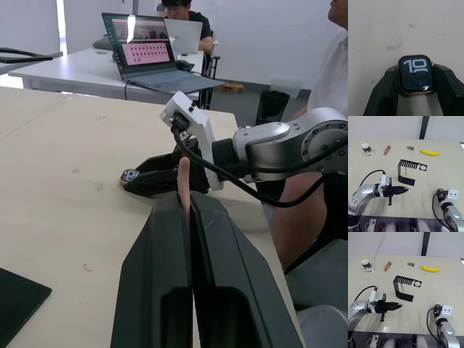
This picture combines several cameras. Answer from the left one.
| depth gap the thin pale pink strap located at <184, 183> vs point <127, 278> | 27 millimetres |
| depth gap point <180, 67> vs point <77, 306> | 1080 millimetres |
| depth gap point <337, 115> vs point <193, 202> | 196 millimetres |
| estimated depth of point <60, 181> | 345 millimetres |
